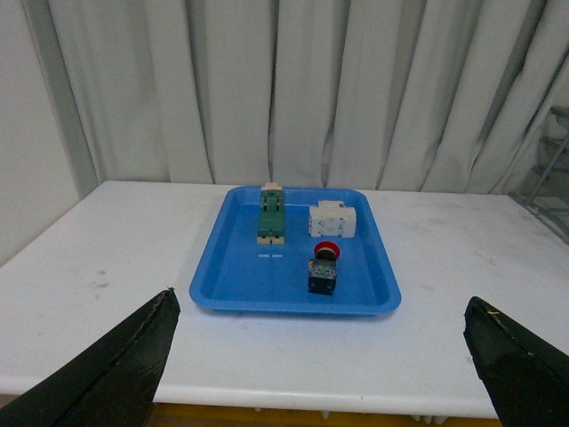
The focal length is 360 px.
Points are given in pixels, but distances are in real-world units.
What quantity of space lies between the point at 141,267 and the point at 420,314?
0.395m

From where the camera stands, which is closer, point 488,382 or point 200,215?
point 488,382

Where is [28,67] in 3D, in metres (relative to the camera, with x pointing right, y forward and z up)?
(-0.402, 0.552, 0.238)

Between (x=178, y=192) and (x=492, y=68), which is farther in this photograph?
(x=178, y=192)

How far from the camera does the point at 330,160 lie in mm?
716

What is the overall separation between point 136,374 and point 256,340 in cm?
34.9

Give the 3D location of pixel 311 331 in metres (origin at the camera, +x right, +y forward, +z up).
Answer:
(0.033, 0.424, -0.134)

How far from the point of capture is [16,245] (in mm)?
558

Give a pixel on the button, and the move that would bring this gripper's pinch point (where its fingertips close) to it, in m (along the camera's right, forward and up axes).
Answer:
(324, 265), offset (0.046, 0.376, -0.041)

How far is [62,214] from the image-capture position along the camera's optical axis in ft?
2.147

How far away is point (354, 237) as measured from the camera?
1.949 ft

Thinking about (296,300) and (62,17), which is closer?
(296,300)

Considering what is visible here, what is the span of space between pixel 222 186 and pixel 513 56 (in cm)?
58.1

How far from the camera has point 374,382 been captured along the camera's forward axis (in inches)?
14.48

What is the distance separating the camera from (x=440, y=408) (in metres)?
0.349

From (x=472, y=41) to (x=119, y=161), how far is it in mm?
692

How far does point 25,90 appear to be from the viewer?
55.2 centimetres

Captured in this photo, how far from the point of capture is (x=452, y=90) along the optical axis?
63.6 centimetres
